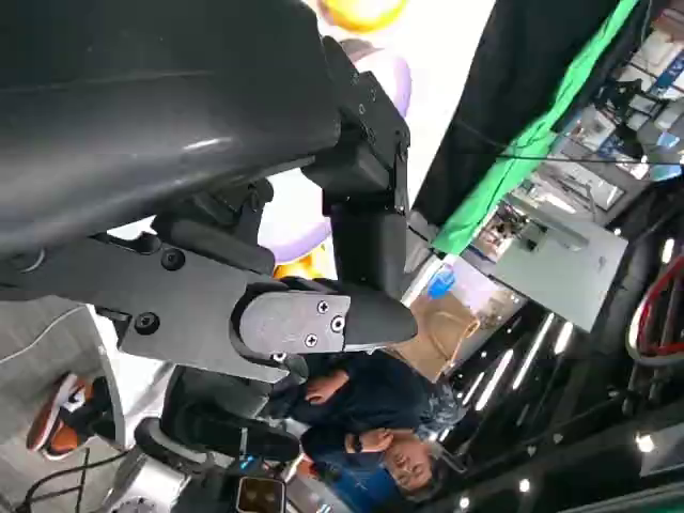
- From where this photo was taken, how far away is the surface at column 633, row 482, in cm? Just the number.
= 278.7
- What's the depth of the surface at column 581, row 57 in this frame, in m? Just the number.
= 0.663
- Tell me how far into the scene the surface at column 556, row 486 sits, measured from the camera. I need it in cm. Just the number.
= 337.4
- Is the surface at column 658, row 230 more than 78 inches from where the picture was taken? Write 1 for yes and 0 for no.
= 1
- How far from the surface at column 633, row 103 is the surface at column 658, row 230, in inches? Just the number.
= 162.9
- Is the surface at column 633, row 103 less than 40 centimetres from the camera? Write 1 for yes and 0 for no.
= 0
